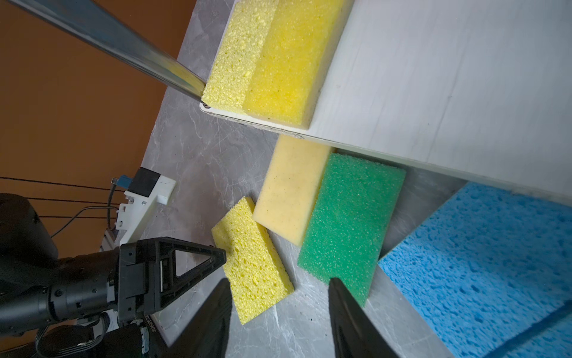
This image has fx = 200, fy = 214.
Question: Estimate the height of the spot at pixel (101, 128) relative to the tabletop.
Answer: around 7.8 cm

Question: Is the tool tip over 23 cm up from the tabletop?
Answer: nope

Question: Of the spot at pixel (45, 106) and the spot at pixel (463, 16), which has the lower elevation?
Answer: the spot at pixel (463, 16)

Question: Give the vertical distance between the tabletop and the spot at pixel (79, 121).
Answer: around 11.6 cm

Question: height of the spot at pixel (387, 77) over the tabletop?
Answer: around 6.8 cm

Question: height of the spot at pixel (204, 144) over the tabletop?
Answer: around 0.0 cm

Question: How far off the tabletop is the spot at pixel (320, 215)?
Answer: around 1.9 cm

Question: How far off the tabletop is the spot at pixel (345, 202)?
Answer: around 1.9 cm

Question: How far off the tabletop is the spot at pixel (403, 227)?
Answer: around 0.0 cm

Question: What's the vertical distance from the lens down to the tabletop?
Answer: around 21.6 cm

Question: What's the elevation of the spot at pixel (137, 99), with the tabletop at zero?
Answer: around 3.4 cm

